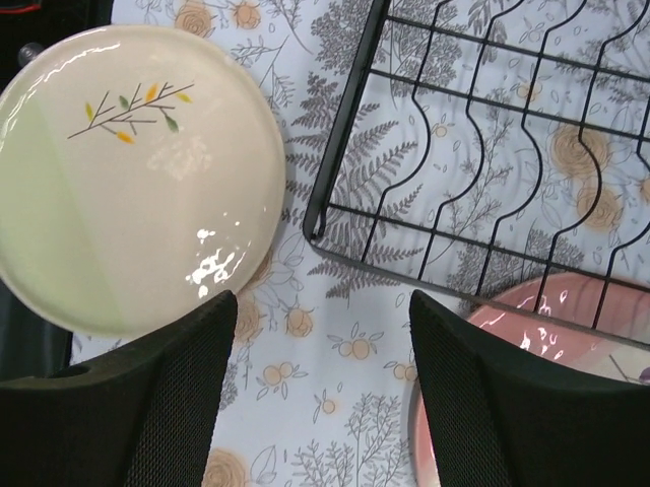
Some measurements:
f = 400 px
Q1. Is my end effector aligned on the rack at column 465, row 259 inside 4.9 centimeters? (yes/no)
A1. no

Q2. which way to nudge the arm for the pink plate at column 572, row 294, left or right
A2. Right, no doubt.

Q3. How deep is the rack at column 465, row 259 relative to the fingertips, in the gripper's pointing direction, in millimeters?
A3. The rack at column 465, row 259: 83 millimeters.

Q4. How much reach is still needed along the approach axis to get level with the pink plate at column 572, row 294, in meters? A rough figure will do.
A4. Roughly 0.06 meters ahead of the tips.

